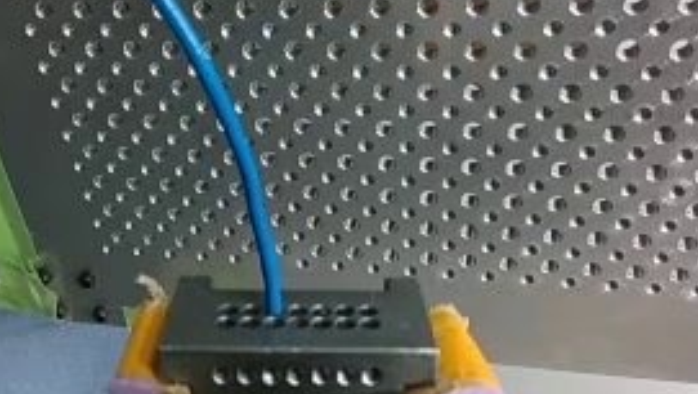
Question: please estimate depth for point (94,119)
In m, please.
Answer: Depth: 0.396 m.

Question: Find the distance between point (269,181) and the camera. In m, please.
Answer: The depth is 0.400 m.

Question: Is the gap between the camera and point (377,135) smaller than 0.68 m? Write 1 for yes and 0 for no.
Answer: 1

